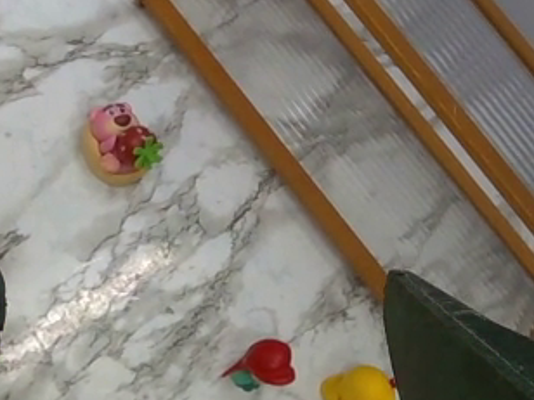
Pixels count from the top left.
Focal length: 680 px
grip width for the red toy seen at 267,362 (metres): 0.030
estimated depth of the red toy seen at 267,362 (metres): 0.482
